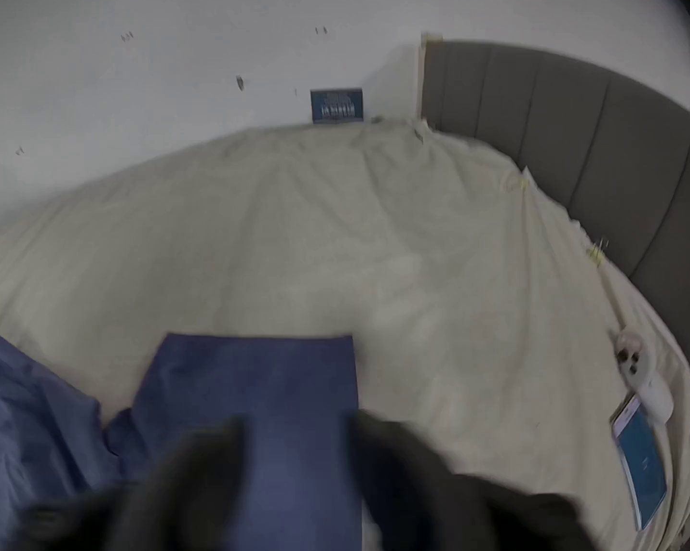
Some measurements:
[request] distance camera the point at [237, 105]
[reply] Roughly 75.2 centimetres
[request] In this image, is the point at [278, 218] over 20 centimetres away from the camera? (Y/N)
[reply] Y
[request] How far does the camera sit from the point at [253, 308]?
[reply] Roughly 25.2 centimetres
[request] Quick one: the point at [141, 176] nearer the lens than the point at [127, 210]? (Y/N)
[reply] N
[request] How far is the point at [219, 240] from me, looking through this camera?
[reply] Roughly 32.7 centimetres
